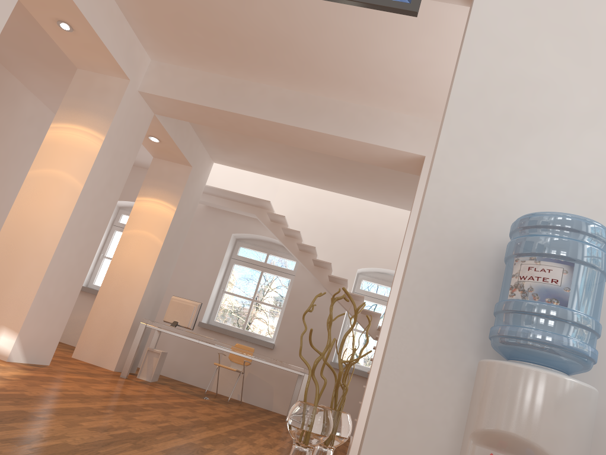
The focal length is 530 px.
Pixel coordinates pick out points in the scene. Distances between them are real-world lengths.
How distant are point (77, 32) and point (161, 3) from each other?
0.86 metres

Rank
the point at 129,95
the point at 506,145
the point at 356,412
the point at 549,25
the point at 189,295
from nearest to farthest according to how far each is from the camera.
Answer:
the point at 506,145 → the point at 549,25 → the point at 129,95 → the point at 356,412 → the point at 189,295

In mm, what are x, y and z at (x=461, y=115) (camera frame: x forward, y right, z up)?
(2586, 780, 548)

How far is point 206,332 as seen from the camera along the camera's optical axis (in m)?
8.83

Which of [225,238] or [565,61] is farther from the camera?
[225,238]

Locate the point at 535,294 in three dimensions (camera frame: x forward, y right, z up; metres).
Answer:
(1.90, 0.84, -0.24)

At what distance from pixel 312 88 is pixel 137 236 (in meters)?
3.51

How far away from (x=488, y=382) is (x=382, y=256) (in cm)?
710

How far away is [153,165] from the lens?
771 cm

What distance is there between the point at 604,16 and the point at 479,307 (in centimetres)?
166

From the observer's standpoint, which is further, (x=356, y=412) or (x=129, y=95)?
(x=356, y=412)

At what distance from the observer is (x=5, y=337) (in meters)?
4.81

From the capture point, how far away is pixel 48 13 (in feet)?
15.5

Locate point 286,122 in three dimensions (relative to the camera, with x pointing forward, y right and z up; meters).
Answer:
(5.43, -0.17, 1.08)

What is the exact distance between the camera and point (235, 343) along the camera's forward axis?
344 inches

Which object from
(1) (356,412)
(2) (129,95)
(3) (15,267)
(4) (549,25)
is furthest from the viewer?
(1) (356,412)

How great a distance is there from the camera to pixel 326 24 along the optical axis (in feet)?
14.3

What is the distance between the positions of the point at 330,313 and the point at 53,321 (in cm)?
390

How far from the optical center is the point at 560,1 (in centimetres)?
273

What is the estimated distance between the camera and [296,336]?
8.68 meters

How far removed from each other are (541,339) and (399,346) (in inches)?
24.8

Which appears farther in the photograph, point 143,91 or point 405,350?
point 143,91

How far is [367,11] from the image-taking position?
407cm
